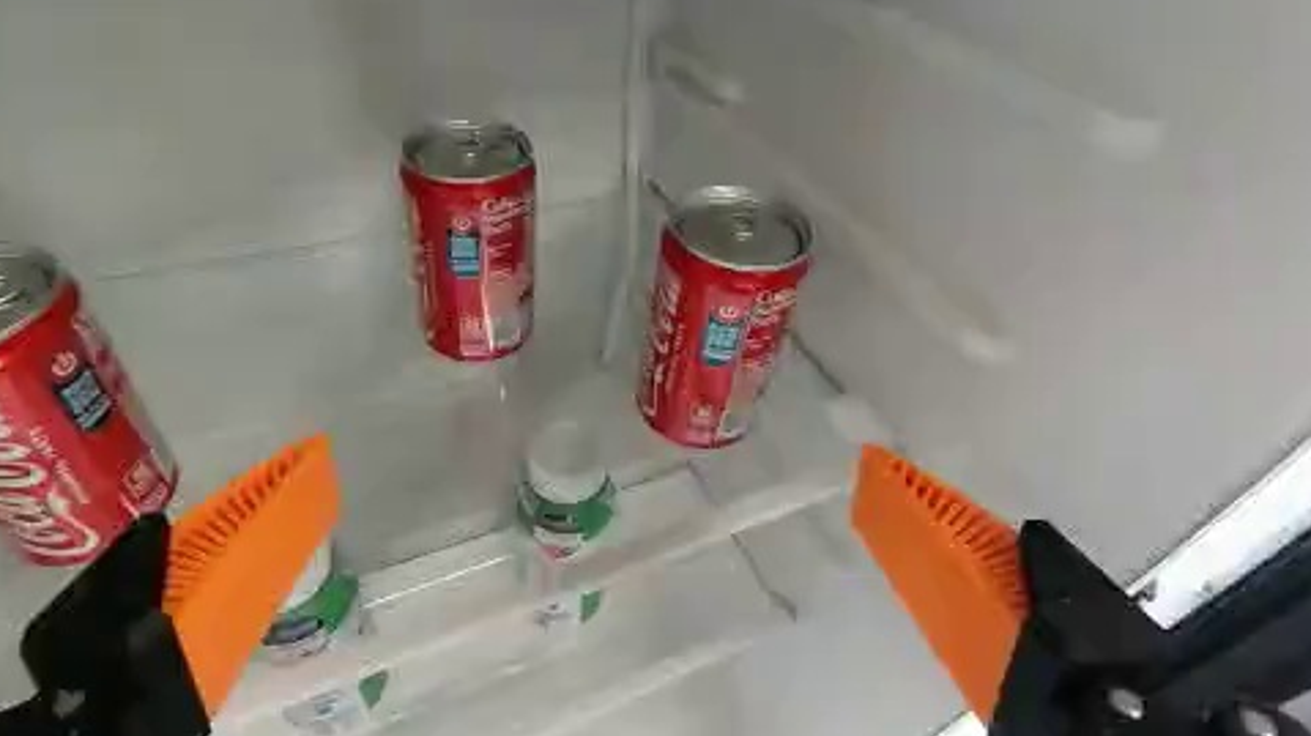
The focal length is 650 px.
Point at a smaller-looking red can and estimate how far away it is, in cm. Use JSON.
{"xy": [463, 173], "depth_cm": 26.1}
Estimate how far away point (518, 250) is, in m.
0.288
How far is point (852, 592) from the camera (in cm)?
35.6
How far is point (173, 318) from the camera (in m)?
0.395
